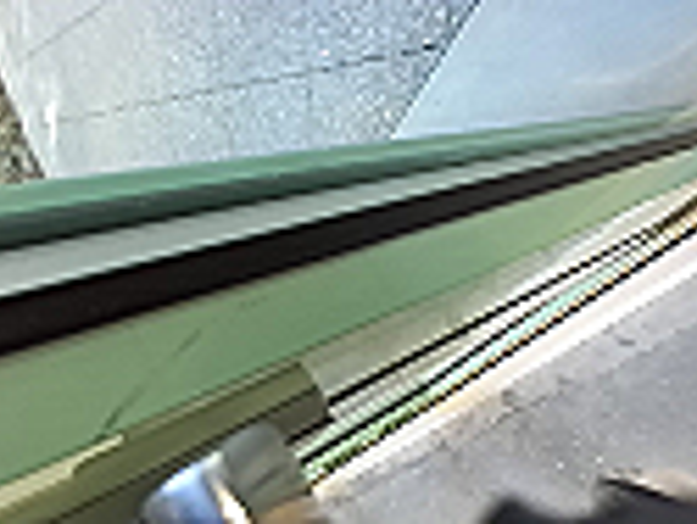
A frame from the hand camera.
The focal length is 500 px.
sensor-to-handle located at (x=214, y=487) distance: 0.16 m
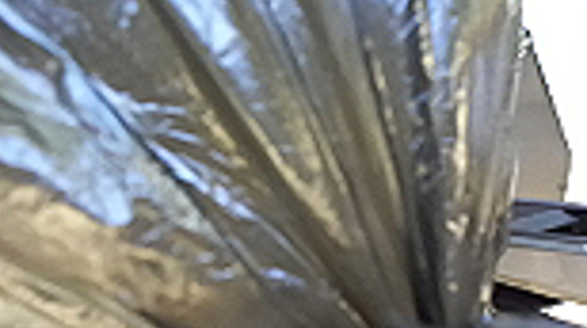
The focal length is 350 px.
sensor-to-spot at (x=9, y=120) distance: 0.08 m
